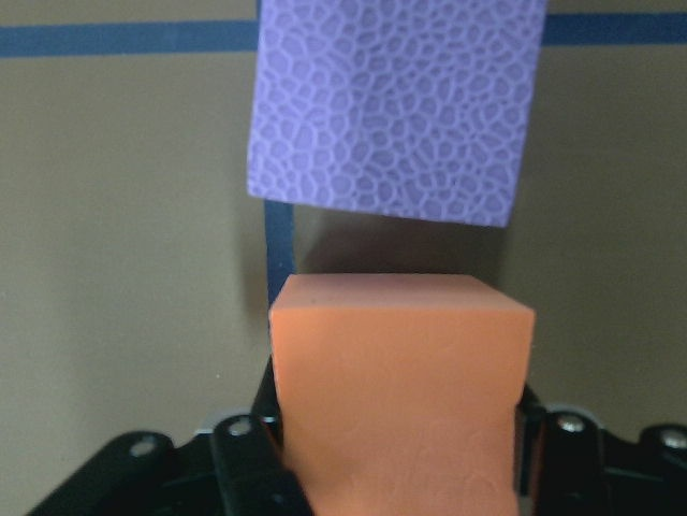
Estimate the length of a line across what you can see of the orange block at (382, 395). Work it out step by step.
Physical span: about 5.9 cm
Opposite edges: (278, 395), (520, 395)
Apparent span = 520 - 278 = 242 px
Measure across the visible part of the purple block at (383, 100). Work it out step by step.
Physical span: about 5.8 cm
Opposite edges: (256, 89), (528, 114)
Apparent span = sqrt((528 - 256)^2 + (114 - 89)^2) = 273 px
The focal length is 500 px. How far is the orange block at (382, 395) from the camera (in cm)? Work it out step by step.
Distance = focal length * physical span / apparent span = 500 * 5.9 / 242 = 12.2 cm
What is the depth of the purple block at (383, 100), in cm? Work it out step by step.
Distance = focal length * physical span / apparent span = 500 * 5.8 / 273 = 10.6 cm
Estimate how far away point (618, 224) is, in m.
0.175
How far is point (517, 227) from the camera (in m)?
0.176
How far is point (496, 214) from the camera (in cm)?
11.2
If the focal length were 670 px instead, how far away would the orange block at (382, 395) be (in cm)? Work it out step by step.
Distance = focal length * physical span / apparent span = 670 * 5.9 / 242 = 16.3 cm
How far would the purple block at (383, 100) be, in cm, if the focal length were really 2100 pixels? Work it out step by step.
Distance = focal length * physical span / apparent span = 2100 * 5.8 / 273 = 44.6 cm
